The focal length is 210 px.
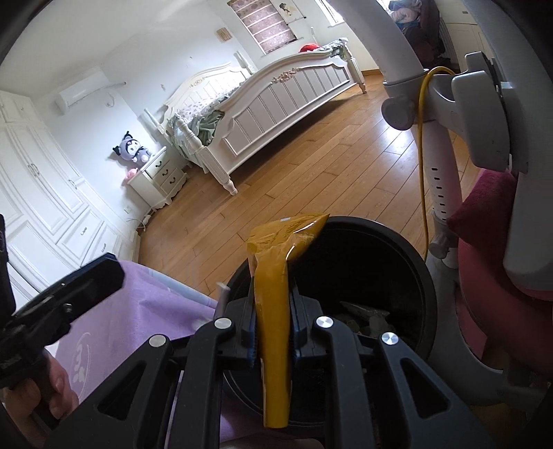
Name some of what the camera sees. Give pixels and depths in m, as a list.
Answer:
- wrapper (276, 311): 0.086 m

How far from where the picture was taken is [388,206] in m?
0.783

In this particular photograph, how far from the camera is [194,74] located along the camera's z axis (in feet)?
8.601

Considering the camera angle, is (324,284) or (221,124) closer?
(324,284)

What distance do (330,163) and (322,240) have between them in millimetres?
1046

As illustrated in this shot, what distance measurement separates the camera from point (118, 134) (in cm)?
222.9

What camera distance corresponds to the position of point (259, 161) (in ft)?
5.909

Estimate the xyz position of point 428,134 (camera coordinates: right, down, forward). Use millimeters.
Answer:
(227, -139, 221)

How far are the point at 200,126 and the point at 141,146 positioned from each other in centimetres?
178.6

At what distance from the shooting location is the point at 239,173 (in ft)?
6.054

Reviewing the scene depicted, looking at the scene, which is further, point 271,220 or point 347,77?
point 347,77

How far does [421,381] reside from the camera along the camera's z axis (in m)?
0.043

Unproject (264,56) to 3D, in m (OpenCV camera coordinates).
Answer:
(-0.116, -3.123, 2.882)

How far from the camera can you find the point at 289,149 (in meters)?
1.640

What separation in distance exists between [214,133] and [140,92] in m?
2.466

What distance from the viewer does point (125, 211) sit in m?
2.302

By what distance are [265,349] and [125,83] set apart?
391.1cm

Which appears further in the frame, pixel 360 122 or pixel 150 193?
pixel 150 193
